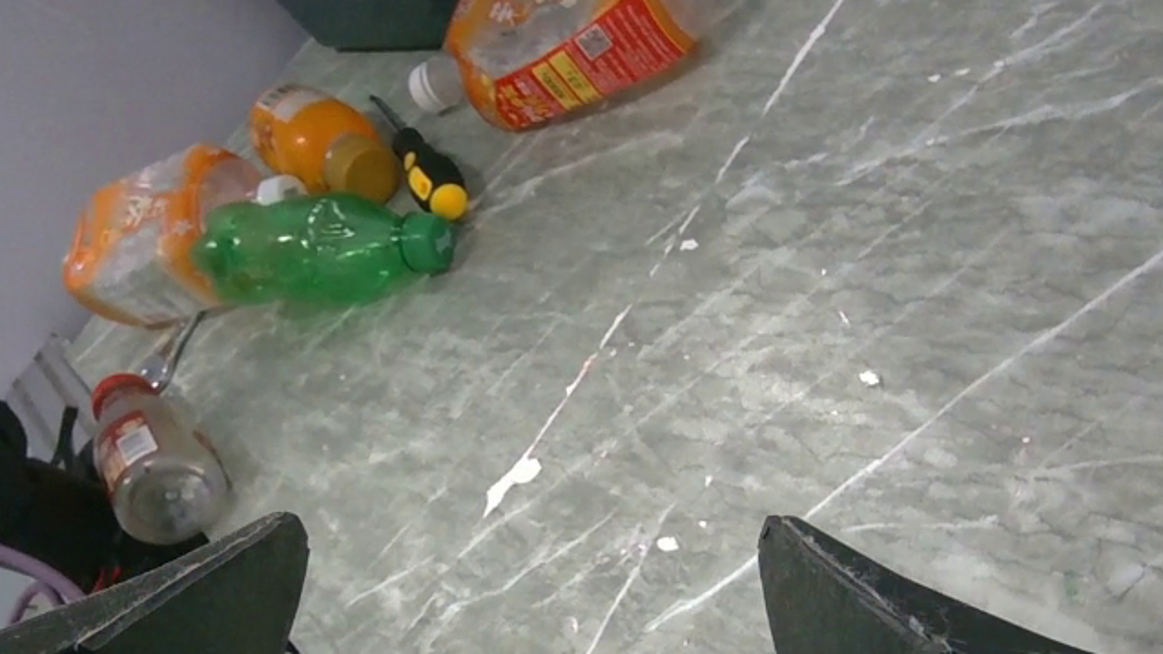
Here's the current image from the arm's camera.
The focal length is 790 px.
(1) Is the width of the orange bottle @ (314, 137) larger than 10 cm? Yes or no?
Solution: No
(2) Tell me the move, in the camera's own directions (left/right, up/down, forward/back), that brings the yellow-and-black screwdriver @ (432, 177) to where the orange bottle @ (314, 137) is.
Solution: Left by 8.2 cm, up by 4.2 cm, forward by 5.0 cm
